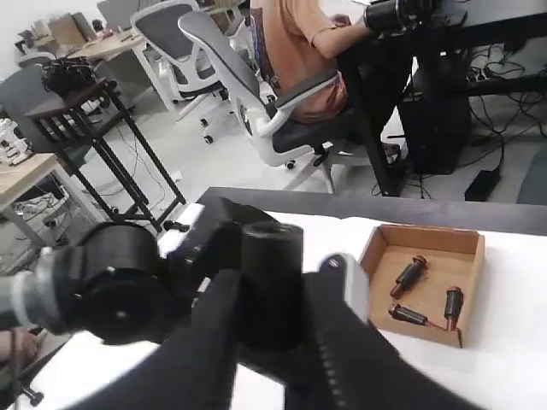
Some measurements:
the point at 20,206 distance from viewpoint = 3.15 meters
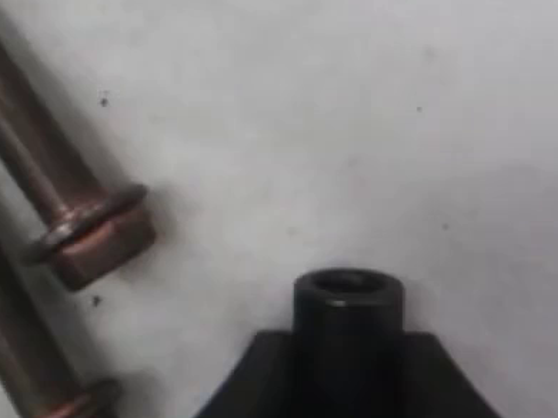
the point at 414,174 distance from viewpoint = 0.12 meters
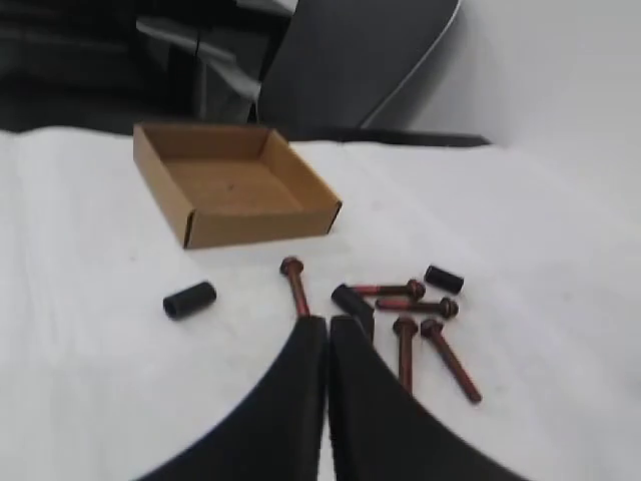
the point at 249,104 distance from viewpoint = 1.66 meters
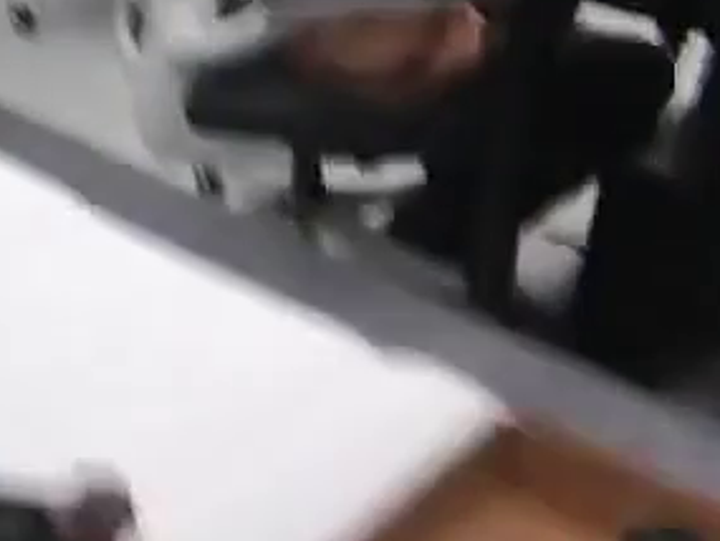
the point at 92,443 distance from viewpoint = 0.57 meters
